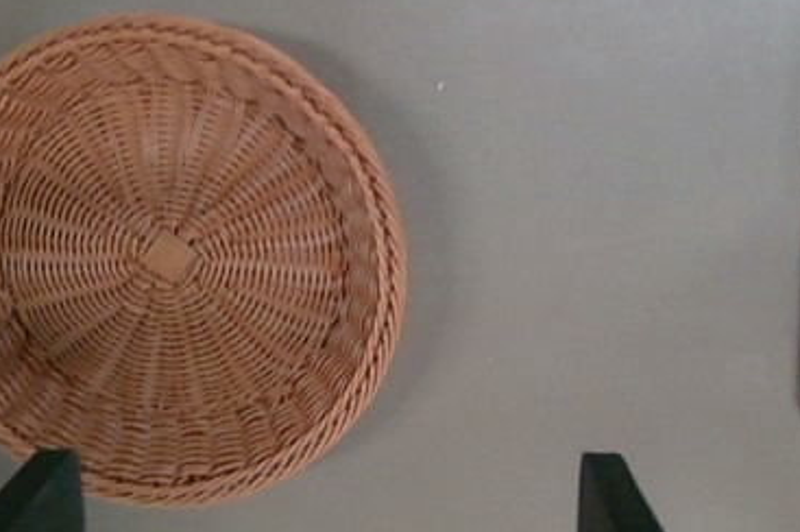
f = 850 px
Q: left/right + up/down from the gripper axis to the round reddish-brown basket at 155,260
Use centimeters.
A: To line the gripper up with the round reddish-brown basket at 155,260 in its own frame, it should move 13.8 cm to the left and 4.9 cm down.
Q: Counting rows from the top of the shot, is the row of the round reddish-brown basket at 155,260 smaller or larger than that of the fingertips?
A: The row number is smaller for the round reddish-brown basket at 155,260.
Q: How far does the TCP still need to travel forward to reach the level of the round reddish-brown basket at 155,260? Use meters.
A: The forward distance from the fingertips along the approach axis to the round reddish-brown basket at 155,260 is 0.361 m.
